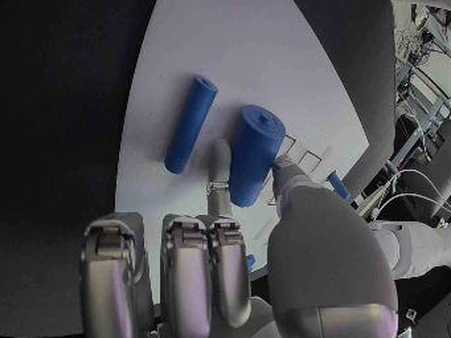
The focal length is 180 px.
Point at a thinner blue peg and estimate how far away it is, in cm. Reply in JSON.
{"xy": [189, 123], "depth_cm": 9.3}
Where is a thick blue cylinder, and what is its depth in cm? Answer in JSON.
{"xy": [251, 154], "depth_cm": 11.5}
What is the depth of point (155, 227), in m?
0.147
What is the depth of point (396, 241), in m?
0.306
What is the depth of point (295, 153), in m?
0.165
